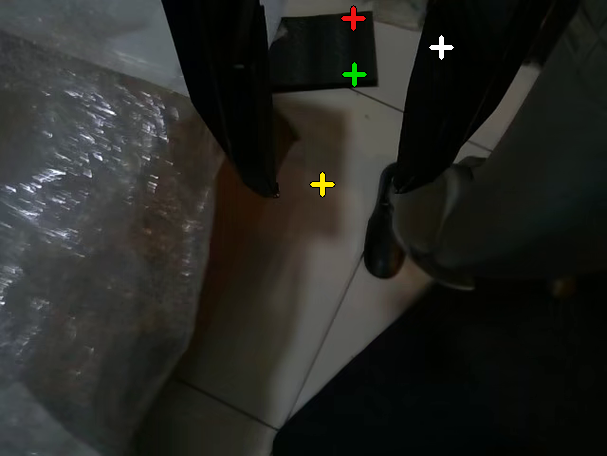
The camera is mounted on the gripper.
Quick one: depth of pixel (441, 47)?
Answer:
0.076 m
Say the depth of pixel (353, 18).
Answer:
0.607 m
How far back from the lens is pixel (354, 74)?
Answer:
0.602 m
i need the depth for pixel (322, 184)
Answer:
0.601 m
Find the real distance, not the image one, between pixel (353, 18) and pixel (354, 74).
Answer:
0.095 m
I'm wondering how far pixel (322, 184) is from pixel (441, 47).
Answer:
0.526 m
